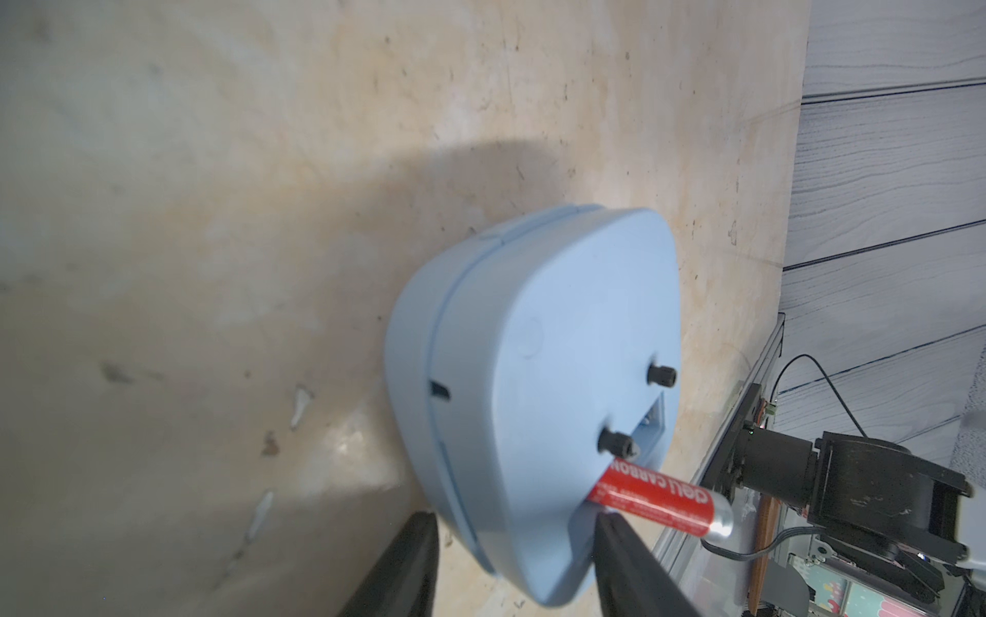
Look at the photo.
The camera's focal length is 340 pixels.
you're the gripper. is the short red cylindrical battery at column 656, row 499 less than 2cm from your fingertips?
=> No
